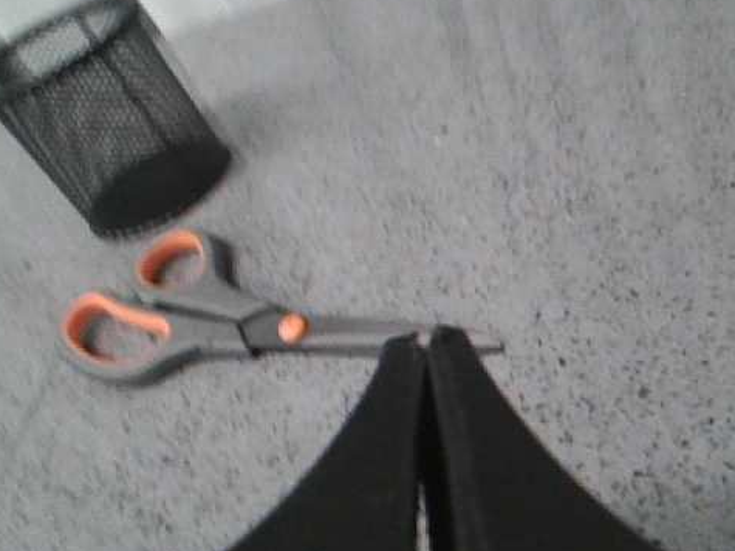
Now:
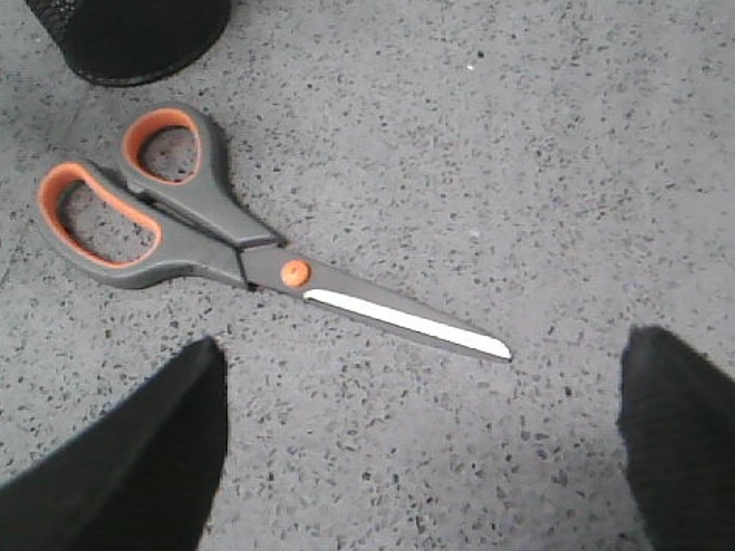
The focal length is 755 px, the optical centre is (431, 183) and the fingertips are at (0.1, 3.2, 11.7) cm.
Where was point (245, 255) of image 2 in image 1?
[246, 326]
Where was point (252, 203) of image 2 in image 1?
[254, 289]
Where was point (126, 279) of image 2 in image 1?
[141, 374]
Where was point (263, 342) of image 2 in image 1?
[269, 398]
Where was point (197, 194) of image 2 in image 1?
[201, 290]
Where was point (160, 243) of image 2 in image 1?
[169, 337]
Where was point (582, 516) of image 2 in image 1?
[593, 465]
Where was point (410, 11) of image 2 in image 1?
[382, 117]
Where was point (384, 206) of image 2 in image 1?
[372, 260]
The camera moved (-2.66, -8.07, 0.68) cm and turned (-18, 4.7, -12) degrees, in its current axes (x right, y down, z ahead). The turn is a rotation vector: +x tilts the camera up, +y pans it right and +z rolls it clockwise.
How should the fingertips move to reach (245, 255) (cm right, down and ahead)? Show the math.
Same point in image 1: (246, 326)
Lens distortion: small
Corrected for the turn = (246, 326) rotated by (18, -4.7, 12) degrees = (178, 39)
Parallax in y = 39 - 255 = -216 px
Pixels from centre = 39 - 183 = -144 px
Depth = (focal length * move down - pixels from centre * move ahead) / parallax = (755 * (-8.07) - (-144) * 0.68) / (-216) = (-6092.85 - (-97.92)) / (-216) = -5994.93 / (-216) = 27.8 cm
Right of the camera = (x - centre x) * depth / focal length = (245 - 431) * 27.8 / 755 = -6.8 cm
Down from the camera = (y - centre y) * depth / focal length = (255 - 183) * 27.8 / 755 = 2.7 cm
From the fingertips = (right, down, depth) - fingertips = (-6.8, 2.7, 27.8) - (0.1, 3.2, 11.7) = (-6.9, -0.5, 16.1) cm
Would closing now pinch that exact spot? no
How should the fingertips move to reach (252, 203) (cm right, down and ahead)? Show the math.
Same point in image 1: (254, 289)
Lens distortion: small
Corrected for the turn = (254, 289) rotated by (18, -4.7, 12) degrees = (191, 3)
Parallax in y = 3 - 203 = -200 px
Pixels from centre = 3 - 183 = -180 px
Depth = (focal length * move down - pixels from centre * move ahead) / parallax = (755 * (-8.07) - (-180) * 0.68) / (-200) = (-6092.85 - (-122.4)) / (-200) = -5970.45 / (-200) = 29.9 cm
Right of the camera = (x - centre x) * depth / focal length = (252 - 431) * 29.9 / 755 = -7.1 cm
Down from the camera = (y - centre y) * depth / focal length = (203 - 183) * 29.9 / 755 = 0.8 cm
From the fingertips = (right, down, depth) - fingertips = (-7.1, 0.8, 29.9) - (0.1, 3.2, 11.7) = (-7.2, -2.4, 18.2) cm
Would closing now pinch that exact spot? no
